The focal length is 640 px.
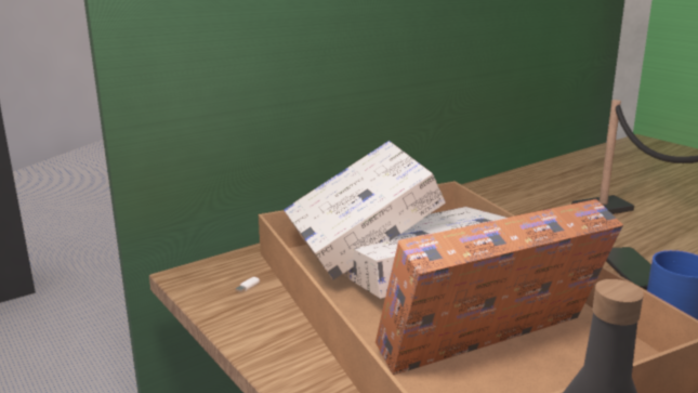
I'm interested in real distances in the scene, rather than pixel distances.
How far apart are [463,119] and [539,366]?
849 mm

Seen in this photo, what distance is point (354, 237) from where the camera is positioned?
0.970 meters

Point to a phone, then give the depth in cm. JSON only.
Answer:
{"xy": [630, 265], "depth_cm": 106.8}

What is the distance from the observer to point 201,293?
40.32 inches

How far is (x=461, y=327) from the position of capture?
812 millimetres

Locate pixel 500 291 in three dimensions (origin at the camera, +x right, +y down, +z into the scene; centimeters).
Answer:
(19.0, 11.9, 79.7)

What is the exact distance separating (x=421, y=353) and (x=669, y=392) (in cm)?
30.0

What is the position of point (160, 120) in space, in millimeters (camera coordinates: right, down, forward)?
(-322, -131, 1129)

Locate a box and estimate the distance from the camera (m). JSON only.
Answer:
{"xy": [491, 282], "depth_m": 0.775}

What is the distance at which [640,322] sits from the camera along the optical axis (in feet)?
2.857

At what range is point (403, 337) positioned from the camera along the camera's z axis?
2.531 ft

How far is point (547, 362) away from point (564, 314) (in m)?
0.099

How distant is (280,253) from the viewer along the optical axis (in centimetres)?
102.8

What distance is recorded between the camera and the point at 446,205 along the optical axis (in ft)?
4.190

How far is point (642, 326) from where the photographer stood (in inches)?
34.19
